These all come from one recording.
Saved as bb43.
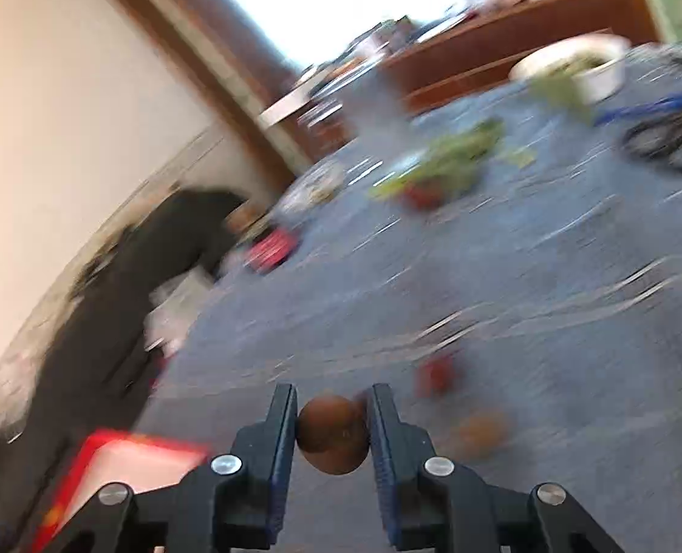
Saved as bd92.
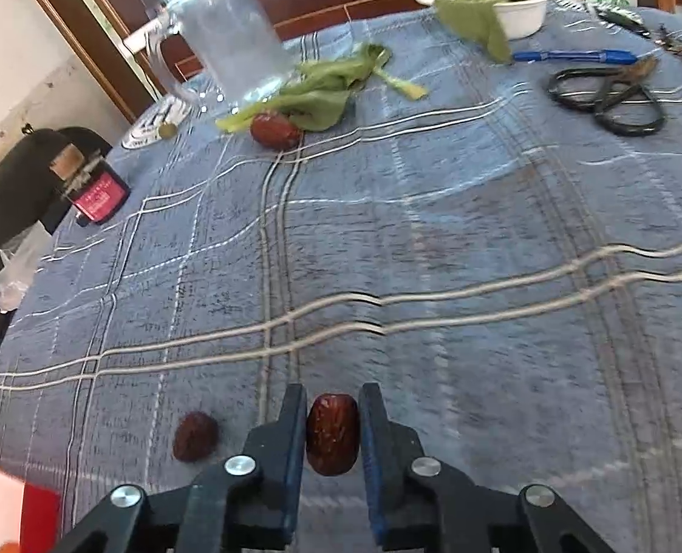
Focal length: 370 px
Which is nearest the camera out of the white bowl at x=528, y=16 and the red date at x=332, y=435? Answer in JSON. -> {"value": "red date"}
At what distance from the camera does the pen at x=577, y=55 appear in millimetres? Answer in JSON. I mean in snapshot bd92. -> {"value_mm": 236}
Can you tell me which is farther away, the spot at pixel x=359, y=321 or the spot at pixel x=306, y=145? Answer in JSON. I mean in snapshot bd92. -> {"value": "spot at pixel x=306, y=145"}
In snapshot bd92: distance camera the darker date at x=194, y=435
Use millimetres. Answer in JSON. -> {"value_mm": 146}
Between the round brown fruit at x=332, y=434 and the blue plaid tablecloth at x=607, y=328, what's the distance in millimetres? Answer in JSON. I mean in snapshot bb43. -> {"value_mm": 161}
